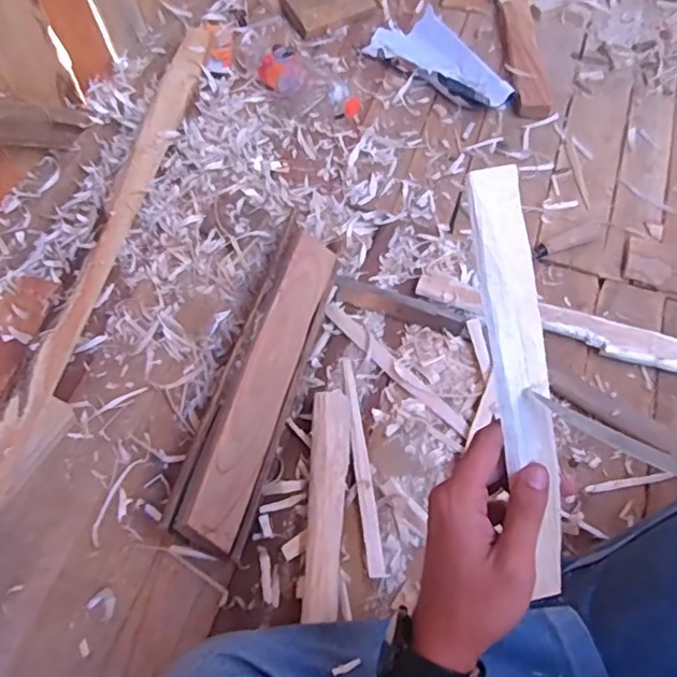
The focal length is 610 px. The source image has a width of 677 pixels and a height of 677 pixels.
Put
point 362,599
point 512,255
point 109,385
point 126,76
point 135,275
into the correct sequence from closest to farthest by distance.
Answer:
point 512,255 → point 362,599 → point 109,385 → point 135,275 → point 126,76

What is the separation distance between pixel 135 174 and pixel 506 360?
2.204ft

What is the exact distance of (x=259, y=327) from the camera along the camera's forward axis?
71.5 cm

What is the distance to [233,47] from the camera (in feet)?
3.38

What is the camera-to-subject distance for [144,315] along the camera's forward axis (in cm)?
78.2

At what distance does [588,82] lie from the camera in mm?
1022

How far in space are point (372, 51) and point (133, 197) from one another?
49.8 cm

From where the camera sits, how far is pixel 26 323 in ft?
2.43

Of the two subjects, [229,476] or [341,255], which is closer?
[229,476]

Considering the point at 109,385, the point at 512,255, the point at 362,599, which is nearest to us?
the point at 512,255

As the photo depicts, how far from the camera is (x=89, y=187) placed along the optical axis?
2.893ft

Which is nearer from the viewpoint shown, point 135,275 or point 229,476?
point 229,476

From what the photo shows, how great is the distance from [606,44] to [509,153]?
346 millimetres

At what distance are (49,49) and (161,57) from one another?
0.20 m

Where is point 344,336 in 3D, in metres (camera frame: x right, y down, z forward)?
(0.008, -0.002, 0.784)

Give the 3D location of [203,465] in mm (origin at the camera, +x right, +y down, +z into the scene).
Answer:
(-139, 131, 632)

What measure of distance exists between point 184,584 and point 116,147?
0.63 m

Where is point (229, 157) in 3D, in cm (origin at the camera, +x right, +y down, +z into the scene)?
(-16.4, -27.2, 92.2)

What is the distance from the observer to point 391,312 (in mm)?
796

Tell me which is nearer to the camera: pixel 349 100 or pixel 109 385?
pixel 109 385

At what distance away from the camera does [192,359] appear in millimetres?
759

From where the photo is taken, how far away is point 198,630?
0.62 metres

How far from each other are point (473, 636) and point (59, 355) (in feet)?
1.88
